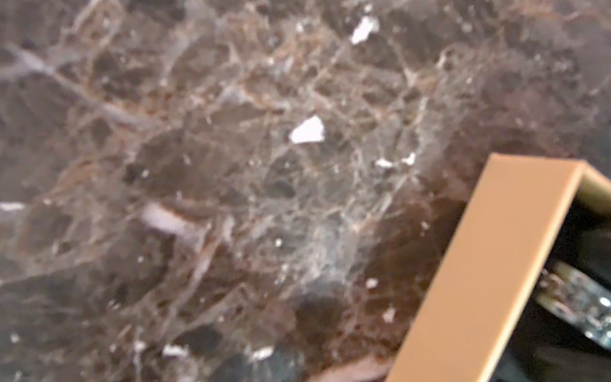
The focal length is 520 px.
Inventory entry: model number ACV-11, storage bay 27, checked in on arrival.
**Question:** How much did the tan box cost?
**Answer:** Can't tell from the photo.

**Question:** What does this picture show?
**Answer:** A brown marbled stone surface with pale veins and white flecks, and at the right the edge of a tan box with a dark interior holding a shiny, patterned, curved object.

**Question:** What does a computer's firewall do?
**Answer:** Filters network traffic to block unwanted connections.

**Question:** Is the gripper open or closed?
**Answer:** Can't tell; no gripper is visible.

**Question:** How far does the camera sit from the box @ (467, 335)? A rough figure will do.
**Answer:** 87 mm.

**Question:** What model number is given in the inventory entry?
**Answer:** The model number is ACV-11.

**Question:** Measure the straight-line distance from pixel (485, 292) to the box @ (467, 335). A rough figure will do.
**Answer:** 7 mm.

